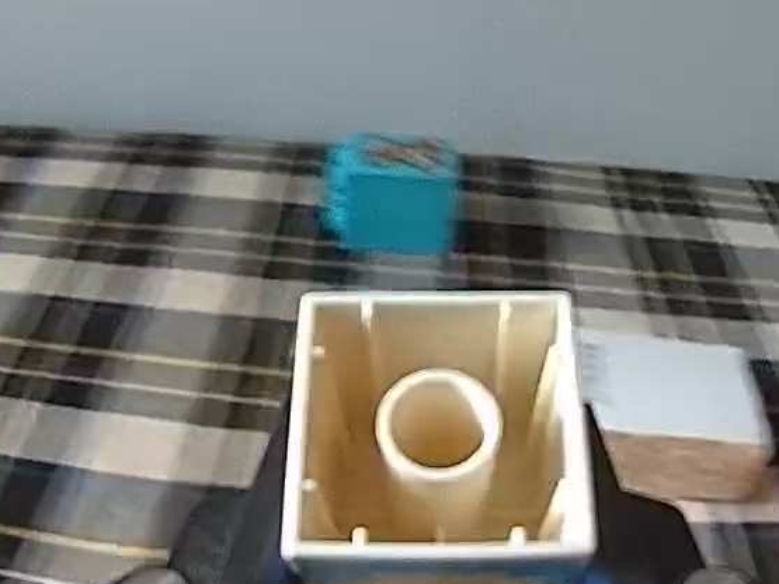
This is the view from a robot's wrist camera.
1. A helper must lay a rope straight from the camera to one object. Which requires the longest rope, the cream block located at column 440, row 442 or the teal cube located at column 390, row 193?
the teal cube
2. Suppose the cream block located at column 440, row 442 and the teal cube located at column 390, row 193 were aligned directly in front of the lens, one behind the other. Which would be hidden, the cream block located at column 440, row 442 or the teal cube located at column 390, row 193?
the teal cube
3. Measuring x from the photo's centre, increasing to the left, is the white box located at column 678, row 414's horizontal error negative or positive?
negative
